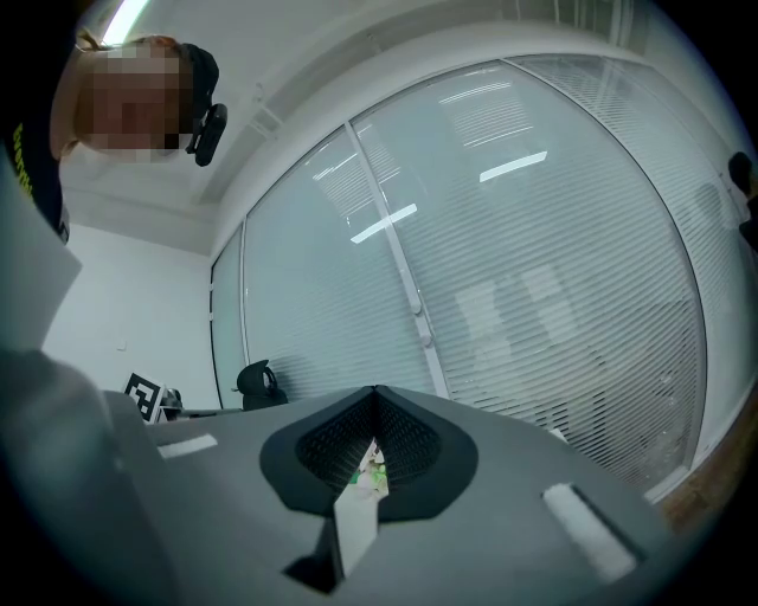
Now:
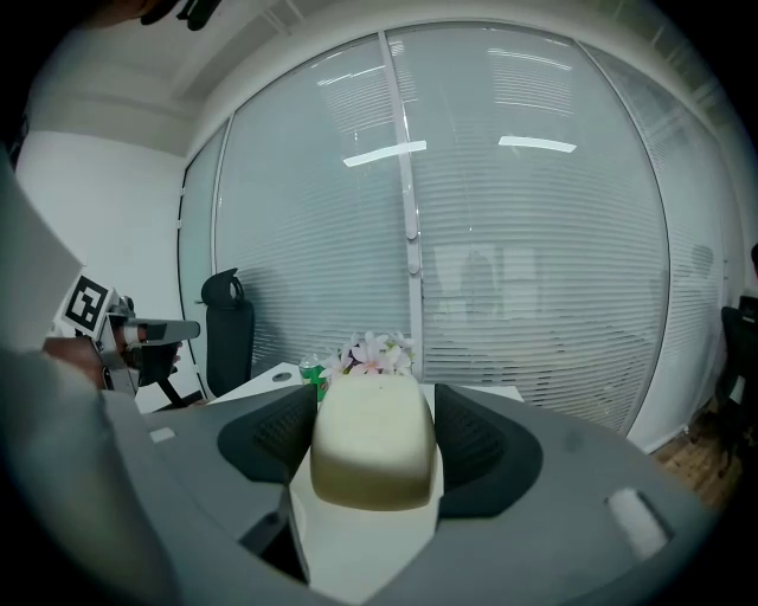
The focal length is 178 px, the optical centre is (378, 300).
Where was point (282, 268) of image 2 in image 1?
[309, 355]
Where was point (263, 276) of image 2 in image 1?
[293, 364]
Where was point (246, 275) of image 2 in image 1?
[277, 363]
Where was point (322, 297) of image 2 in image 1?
[349, 380]
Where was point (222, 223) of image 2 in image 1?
[250, 317]
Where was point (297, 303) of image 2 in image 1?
[327, 387]
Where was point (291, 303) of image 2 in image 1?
[321, 388]
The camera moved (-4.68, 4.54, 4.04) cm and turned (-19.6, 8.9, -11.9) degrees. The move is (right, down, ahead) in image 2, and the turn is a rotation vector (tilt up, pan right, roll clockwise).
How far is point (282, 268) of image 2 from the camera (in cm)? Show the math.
Same point in image 1: (309, 355)
Lens distortion: too large to triangulate
Estimated depth ≈ 65.9 cm
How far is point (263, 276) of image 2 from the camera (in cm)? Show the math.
Same point in image 1: (293, 364)
Lens distortion: too large to triangulate
Estimated depth ≈ 70.2 cm
